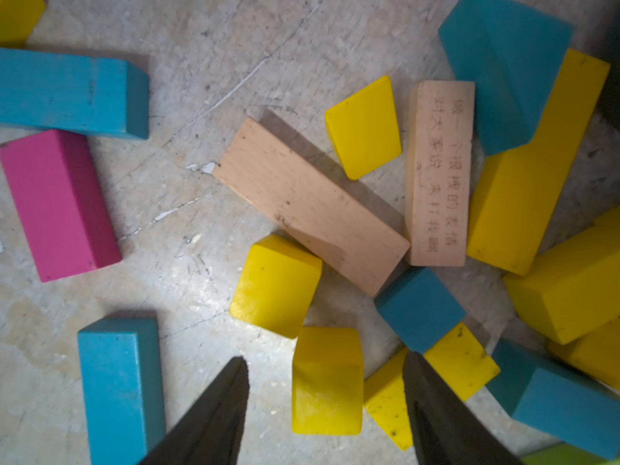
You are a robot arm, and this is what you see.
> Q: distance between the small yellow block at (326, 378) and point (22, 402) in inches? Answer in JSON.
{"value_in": 6.7}
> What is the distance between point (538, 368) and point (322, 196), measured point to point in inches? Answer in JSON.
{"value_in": 4.5}
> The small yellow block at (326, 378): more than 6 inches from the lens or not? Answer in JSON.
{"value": false}
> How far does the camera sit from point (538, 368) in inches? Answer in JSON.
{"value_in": 4.2}
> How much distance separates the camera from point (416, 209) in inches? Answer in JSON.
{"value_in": 4.5}
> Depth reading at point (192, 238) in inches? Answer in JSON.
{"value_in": 5.3}
